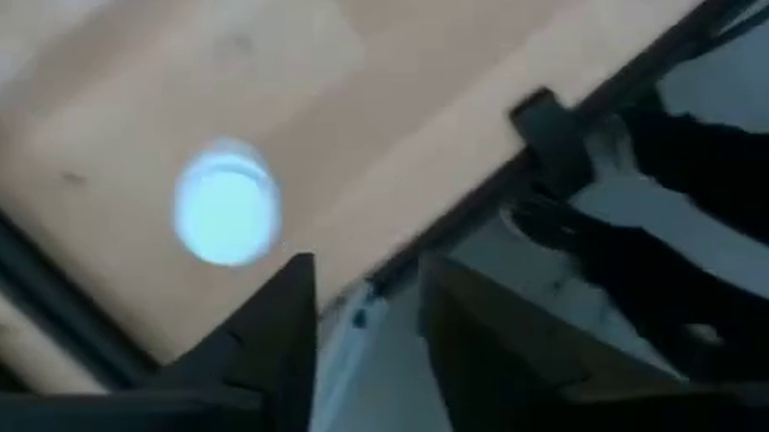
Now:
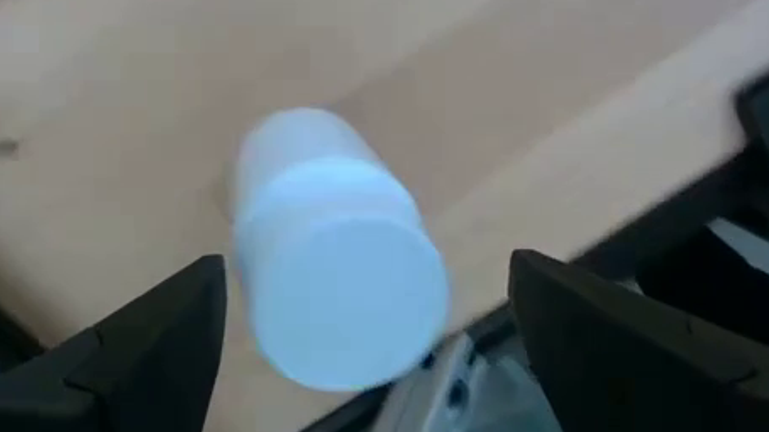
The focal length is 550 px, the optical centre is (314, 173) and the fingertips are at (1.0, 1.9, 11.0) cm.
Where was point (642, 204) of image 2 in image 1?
[462, 190]
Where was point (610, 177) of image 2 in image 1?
[436, 173]
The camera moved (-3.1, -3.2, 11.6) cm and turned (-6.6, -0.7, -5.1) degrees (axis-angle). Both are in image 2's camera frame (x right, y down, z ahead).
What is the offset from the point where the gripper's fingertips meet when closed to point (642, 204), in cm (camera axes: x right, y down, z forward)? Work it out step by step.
In image 1: (462, 190)
Lens distortion: small
With the camera's turn undone = (462, 190) rotated by (6.6, 0.7, 5.1) degrees = (470, 140)
Parallax in x = 470 − 642 = -172 px
Pixels from centre = 470 − 314 = 156 px
Depth = (focal length × move right − pixels from centre × move ahead) ÷ parallax = (550 × (-3.1) − 156 × 11.6) ÷ (-172) = (-1705 − 1809.6) ÷ (-172) = -3514.6 ÷ (-172) = 20.4 cm
Right of the camera = (x − centre x) × depth ÷ focal length = (642 − 314) × 20.4 ÷ 550 = 12.2 cm
Down from the camera = (y − centre y) × depth ÷ focal length = (204 − 173) × 20.4 ÷ 550 = 1.1 cm
Offset = (right, down, depth) − fingertips = (12.2, 1.1, 20.4) − (1.0, 1.9, 11.0) = (11.2, -0.8, 9.4) cm
Between the fingers? no
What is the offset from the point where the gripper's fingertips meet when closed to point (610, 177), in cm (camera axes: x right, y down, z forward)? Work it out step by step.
In image 1: (436, 173)
Lens distortion: small
With the camera's turn undone = (436, 173) rotated by (6.6, 0.7, 5.1) degrees = (446, 121)
Parallax in x = 446 − 610 = -164 px
Pixels from centre = 446 − 314 = 132 px
Depth = (focal length × move right − pixels from centre × move ahead) ÷ parallax = (550 × (-3.1) − 132 × 11.6) ÷ (-164) = (-1705 − 1531.2) ÷ (-164) = -3236.2 ÷ (-164) = 19.7 cm
Right of the camera = (x − centre x) × depth ÷ focal length = (610 − 314) × 19.7 ÷ 550 = 10.6 cm
Down from the camera = (y − centre y) × depth ÷ focal length = (177 − 173) × 19.7 ÷ 550 = 0.1 cm
Offset = (right, down, depth) − fingertips = (10.6, 0.1, 19.7) − (1.0, 1.9, 11.0) = (9.6, -1.8, 8.7) cm
Between the fingers? no
